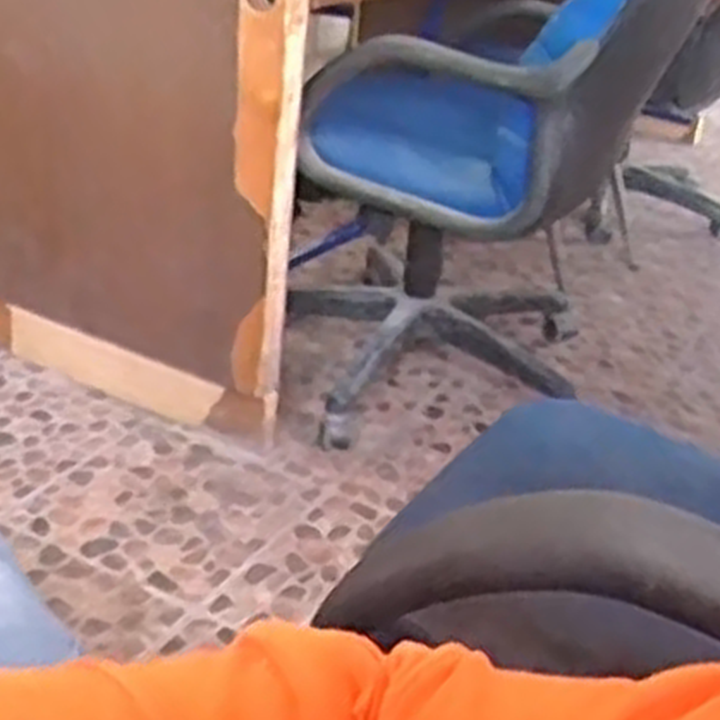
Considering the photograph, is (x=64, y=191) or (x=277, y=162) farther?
(x=64, y=191)

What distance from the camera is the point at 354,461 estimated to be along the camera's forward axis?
176.8 cm

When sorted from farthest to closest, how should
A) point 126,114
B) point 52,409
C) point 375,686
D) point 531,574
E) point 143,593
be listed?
point 52,409 → point 126,114 → point 143,593 → point 531,574 → point 375,686

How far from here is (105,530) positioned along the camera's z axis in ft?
5.167

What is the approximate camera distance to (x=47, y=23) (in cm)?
167.8

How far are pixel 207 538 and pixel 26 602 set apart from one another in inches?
38.51

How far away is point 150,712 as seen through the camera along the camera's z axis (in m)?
0.339

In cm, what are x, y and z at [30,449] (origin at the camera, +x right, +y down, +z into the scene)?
(-47.4, 12.7, 172.1)

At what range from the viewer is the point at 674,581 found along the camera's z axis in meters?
0.526

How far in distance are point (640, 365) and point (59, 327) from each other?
102.3 centimetres

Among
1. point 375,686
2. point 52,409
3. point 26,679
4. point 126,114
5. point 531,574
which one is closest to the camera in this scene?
point 26,679

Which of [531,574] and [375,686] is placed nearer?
[375,686]

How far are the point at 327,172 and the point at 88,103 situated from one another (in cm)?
35.4

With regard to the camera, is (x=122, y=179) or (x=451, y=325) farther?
(x=451, y=325)

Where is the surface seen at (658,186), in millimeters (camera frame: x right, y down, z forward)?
(707, -410, 2722)

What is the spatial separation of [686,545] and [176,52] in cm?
120.9

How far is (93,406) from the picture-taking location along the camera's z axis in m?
1.862

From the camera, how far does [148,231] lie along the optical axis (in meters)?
1.717

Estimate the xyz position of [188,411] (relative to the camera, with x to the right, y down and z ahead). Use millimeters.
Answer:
(-265, 79, 1834)

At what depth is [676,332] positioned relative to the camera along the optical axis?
7.362ft

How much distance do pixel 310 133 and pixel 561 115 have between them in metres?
0.366

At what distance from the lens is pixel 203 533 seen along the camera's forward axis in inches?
62.85

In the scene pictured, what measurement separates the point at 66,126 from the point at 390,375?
68.1 centimetres
